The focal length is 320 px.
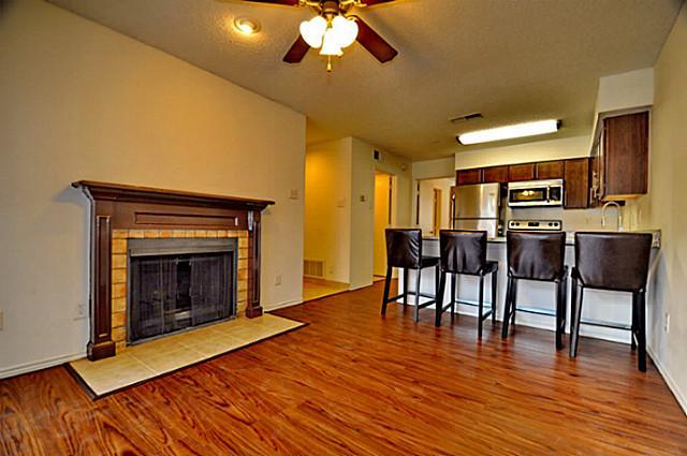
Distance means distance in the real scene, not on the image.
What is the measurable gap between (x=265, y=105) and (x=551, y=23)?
2807mm

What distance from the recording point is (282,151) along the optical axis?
4.02m

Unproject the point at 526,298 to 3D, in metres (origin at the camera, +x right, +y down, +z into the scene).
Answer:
(1.98, 0.77, 3.49)

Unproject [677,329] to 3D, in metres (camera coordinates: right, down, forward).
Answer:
(2.14, 0.65, 2.07)

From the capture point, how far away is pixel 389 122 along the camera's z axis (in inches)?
178

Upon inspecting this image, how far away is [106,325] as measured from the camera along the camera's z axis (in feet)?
8.00

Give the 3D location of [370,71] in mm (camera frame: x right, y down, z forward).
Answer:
(260, -1487, 3061)

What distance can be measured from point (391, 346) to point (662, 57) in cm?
323

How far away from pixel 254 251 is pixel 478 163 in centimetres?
437

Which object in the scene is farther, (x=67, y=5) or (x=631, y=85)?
(x=631, y=85)

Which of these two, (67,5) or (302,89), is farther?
(302,89)

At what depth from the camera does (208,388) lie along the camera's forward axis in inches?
80.5

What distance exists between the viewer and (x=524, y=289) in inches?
138

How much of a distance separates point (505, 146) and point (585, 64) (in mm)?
2813

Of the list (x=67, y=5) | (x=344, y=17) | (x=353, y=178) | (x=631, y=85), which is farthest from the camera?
(x=353, y=178)

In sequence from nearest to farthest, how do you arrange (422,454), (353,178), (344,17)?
(422,454), (344,17), (353,178)

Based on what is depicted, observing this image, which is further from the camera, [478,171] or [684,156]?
[478,171]

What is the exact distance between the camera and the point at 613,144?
9.87 ft

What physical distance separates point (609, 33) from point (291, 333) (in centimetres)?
358

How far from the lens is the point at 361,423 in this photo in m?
1.73

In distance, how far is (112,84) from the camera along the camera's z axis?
2.56 m

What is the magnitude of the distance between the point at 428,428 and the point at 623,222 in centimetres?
411

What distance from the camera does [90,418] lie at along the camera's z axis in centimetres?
170
